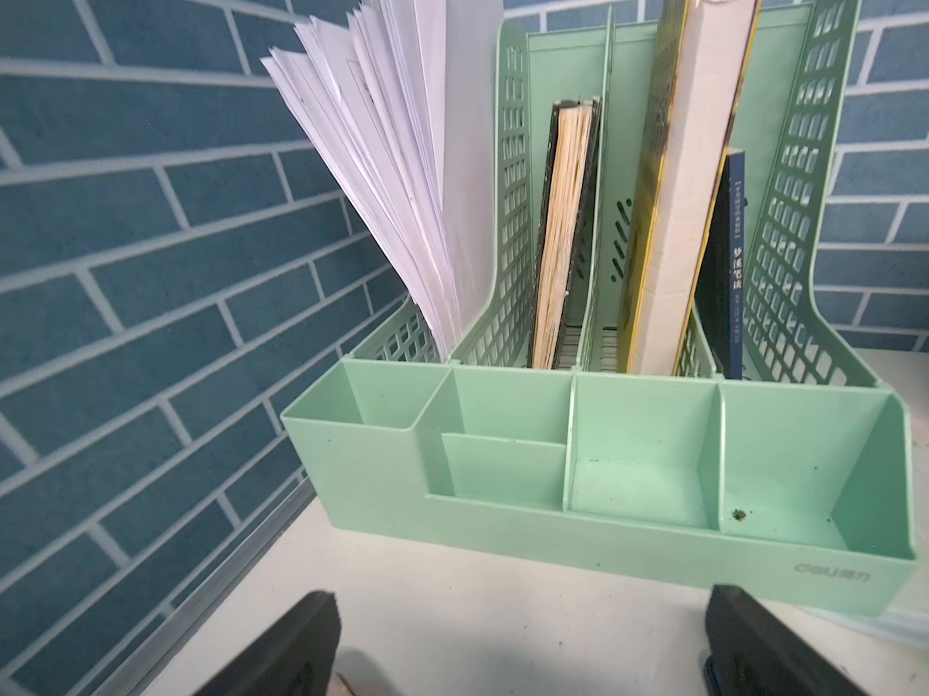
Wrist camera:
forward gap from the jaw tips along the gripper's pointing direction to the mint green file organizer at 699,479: 12.3 centimeters
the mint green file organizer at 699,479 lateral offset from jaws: Right by 10.8 centimeters
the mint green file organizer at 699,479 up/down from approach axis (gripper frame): Down by 7.5 centimeters
